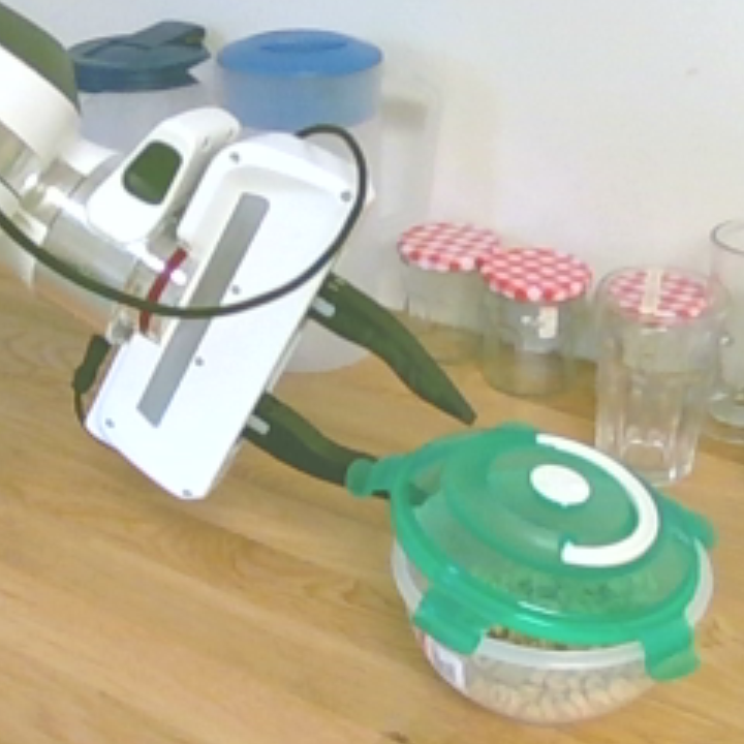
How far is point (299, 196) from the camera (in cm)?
58.1
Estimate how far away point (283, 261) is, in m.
0.59
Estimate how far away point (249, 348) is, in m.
0.62
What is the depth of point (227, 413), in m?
0.63
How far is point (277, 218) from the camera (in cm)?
58.8
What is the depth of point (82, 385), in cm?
66.4
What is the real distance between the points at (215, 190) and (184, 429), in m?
0.13
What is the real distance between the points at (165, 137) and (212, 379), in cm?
12.5
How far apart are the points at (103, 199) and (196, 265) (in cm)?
5.5
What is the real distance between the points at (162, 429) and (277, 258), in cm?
11.8
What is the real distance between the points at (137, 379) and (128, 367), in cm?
0.8
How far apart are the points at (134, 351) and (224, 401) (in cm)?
5.4
